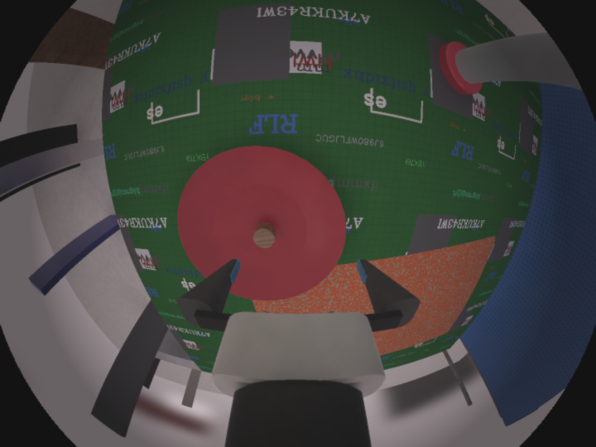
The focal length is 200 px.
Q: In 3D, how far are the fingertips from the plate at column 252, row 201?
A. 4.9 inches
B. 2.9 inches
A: A.
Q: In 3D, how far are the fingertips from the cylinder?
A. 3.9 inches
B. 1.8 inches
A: A.
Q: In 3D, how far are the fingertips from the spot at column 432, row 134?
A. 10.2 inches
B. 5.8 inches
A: A.
